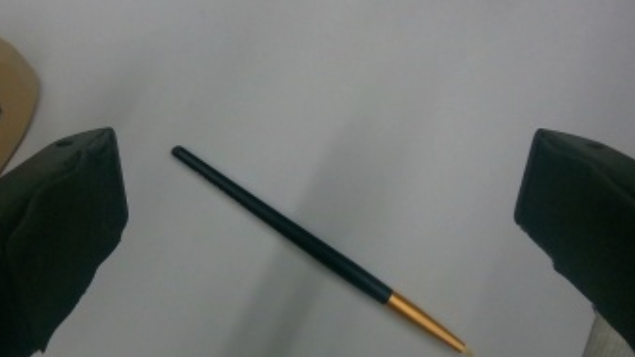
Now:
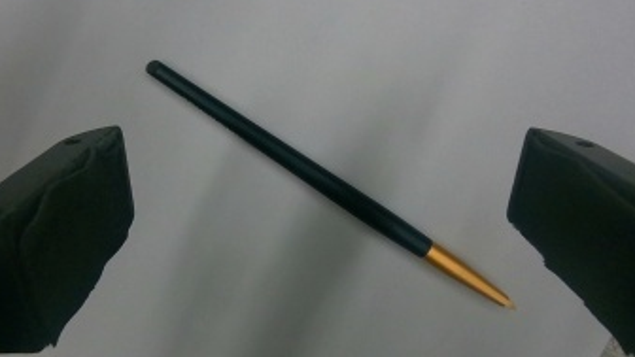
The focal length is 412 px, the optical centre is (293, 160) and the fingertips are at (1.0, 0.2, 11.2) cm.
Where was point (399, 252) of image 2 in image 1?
[365, 300]
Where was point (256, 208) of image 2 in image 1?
[246, 263]
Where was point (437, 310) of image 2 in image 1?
out of view
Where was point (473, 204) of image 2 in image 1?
[438, 260]
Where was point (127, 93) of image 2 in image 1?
[156, 173]
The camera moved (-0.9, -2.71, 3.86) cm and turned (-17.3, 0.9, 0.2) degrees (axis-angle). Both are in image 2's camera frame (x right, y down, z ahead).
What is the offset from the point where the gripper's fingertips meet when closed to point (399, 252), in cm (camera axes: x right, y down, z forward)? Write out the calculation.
In image 1: (365, 300)
Lens distortion: small
With the camera's turn undone = (365, 300) rotated by (17.3, -0.9, -0.2) degrees = (355, 170)
Parallax in y = 170 − 252 = -82 px
Pixels from centre = 170 − 160 = 10 px
Depth = (focal length × move down − pixels from centre × move ahead) / parallax = (412 × (-2.71) − 10 × 3.86) / (-82) = (-1116.52 − 38.6) / (-82) = -1155.12 / (-82) = 14.1 cm
Right of the camera = (x − centre x) × depth / focal length = (399 − 293) × 14.1 / 412 = 3.6 cm
Down from the camera = (y − centre y) × depth / focal length = (252 − 160) × 14.1 / 412 = 3.1 cm
From the fingertips = (right, down, depth) − fingertips = (3.6, 3.1, 14.1) − (1.0, 0.2, 11.2) = (2.6, 2.9, 2.9) cm
Between the fingers? no
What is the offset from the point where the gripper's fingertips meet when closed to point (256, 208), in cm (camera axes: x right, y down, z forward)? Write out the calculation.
In image 1: (246, 263)
Lens distortion: small
With the camera's turn undone = (246, 263) rotated by (17.3, -0.9, -0.2) degrees = (241, 137)
Parallax in y = 137 − 208 = -71 px
Pixels from centre = 137 − 160 = -23 px
Depth = (focal length × move down − pixels from centre × move ahead) / parallax = (412 × (-2.71) − (-23) × 3.86) / (-71) = (-1116.52 − (-88.78)) / (-71) = -1027.74 / (-71) = 14.5 cm
Right of the camera = (x − centre x) × depth / focal length = (256 − 293) × 14.5 / 412 = -1.3 cm
Down from the camera = (y − centre y) × depth / focal length = (208 − 160) × 14.5 / 412 = 1.7 cm
From the fingertips = (right, down, depth) − fingertips = (-1.3, 1.7, 14.5) − (1.0, 0.2, 11.2) = (-2.3, 1.5, 3.3) cm
Between the fingers? no
